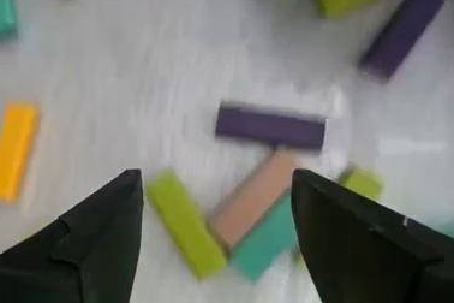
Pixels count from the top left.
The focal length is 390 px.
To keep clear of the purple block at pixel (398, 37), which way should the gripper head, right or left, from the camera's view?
Left.
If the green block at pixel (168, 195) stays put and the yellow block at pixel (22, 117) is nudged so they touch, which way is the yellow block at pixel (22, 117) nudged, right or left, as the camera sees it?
Right.
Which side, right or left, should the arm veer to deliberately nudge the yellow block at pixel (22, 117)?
Left.
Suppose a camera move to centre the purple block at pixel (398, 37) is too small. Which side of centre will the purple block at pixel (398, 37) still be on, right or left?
Right.
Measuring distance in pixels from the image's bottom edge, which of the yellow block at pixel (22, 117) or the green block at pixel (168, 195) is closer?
The green block.
